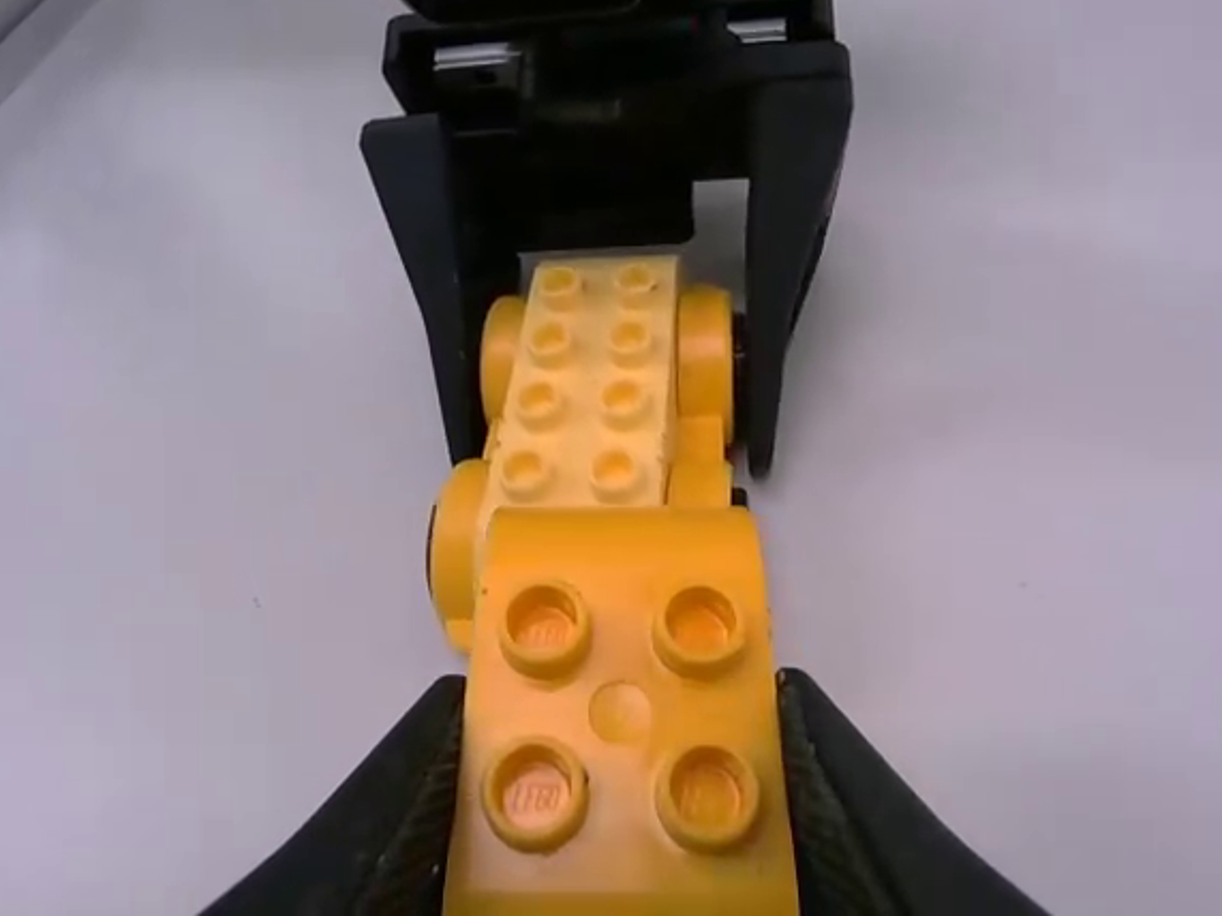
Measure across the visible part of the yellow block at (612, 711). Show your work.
Physical size ~ 3.1 cm
Edges: (467, 711), (775, 711)
Size in the image = 775 - 467 = 308 px
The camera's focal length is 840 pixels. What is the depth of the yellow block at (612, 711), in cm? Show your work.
Depth = focal length * physical size / size in the image = 840 * 3.1 / 308 = 8.5 cm
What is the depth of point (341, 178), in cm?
29.2
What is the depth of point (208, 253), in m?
0.27
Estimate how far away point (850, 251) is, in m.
0.24
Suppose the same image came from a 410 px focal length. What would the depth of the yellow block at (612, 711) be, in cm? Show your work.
Depth = focal length * physical size / size in the image = 410 * 3.1 / 308 = 4.1 cm
